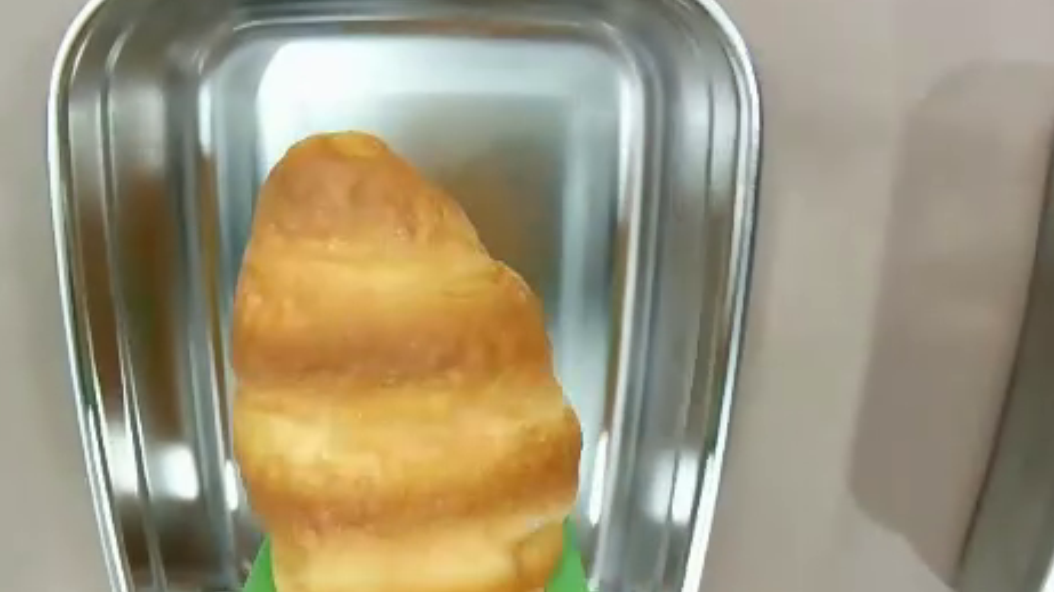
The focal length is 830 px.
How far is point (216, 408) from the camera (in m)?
0.21
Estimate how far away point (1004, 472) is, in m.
0.19
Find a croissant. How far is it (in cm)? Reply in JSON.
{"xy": [396, 433], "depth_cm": 10.0}
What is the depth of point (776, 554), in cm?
21.8
